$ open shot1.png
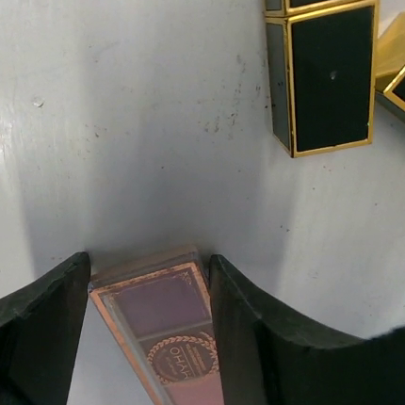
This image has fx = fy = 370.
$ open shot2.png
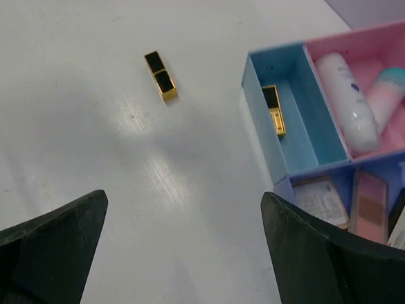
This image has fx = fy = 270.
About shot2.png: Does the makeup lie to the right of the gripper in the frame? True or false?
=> true
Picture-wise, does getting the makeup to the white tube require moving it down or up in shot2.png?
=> up
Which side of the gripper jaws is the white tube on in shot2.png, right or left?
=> right
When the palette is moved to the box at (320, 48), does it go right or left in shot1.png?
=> right
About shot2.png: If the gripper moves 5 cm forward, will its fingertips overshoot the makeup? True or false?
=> false
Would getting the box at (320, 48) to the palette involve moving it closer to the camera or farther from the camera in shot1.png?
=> farther
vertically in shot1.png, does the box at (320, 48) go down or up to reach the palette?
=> down
